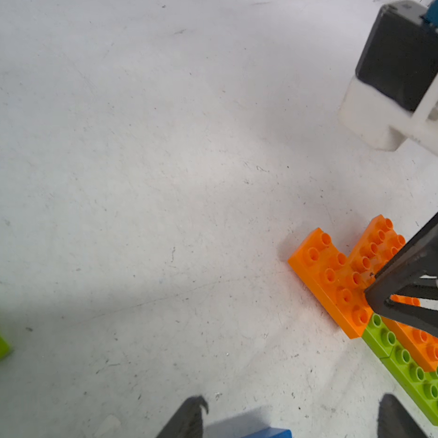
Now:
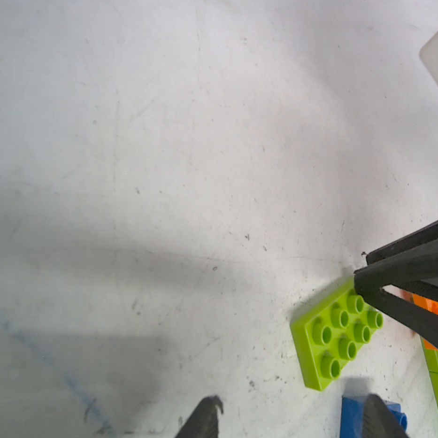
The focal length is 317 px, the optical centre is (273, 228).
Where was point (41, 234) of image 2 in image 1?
out of view
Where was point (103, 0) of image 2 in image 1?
out of view
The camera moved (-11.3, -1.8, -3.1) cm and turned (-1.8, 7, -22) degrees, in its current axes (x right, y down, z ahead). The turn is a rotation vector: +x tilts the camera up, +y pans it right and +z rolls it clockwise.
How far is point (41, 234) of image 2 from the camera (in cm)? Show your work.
In image 1: out of view, so can't triangulate
Estimated depth ~ 8.4 cm
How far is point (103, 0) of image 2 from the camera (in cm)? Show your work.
In image 1: out of view, so can't triangulate
Estimated depth ~ 10.3 cm
